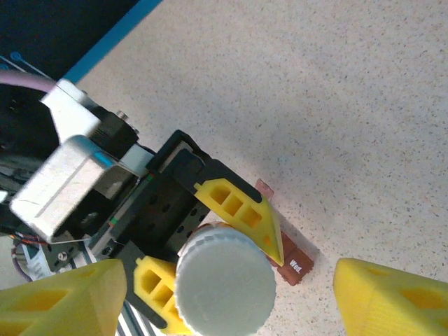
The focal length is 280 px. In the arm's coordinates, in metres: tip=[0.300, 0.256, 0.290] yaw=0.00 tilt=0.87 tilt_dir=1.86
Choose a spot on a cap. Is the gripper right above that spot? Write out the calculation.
Cap: pixel (224, 283)
Where the gripper would land: (241, 272)
Error right in the image ~ -0.007 m
Error up in the image ~ -0.004 m
Image right, in the arm's axes = (cos(yaw), sin(yaw)) = (cos(0.00), sin(0.00)) = (1.000, 0.000)
Image up, in the arm's axes = (-sin(yaw), cos(yaw)) = (0.000, 1.000)
Move = error right * image right + error up * image up = -0.007 * (1.000, 0.000) + (-0.004) * (0.000, 1.000) = (-0.007, -0.004) m
Goal = tip + move = (0.300, 0.256) + (-0.007, -0.004) = (0.293, 0.252) m
Length of the move = sqrt((-0.007)**2 + (-0.004)**2) = 0.008 m
Lined up (within 0.02 m)? 0.008 < 0.02, so yes
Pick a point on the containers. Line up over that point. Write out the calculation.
Containers: pixel (294, 264)
Where the gripper would land: (241, 272)
Error right in the image ~ -0.003 m
Error up in the image ~ 0.010 m
Image right, in the arm's axes = (cos(yaw), sin(yaw)) = (cos(0.00), sin(0.00)) = (1.000, 0.000)
Image up, in the arm's axes = (-sin(yaw), cos(yaw)) = (0.000, 1.000)
Move = error right * image right + error up * image up = -0.003 * (1.000, 0.000) + 0.010 * (0.000, 1.000) = (-0.003, 0.010) m
Goal = tip + move = (0.300, 0.256) + (-0.003, 0.010) = (0.297, 0.266) m
Length of the move = sqrt((-0.003)**2 + 0.010**2) = 0.010 m
Lined up already (within 0.02 m)? 0.010 < 0.02, so yes
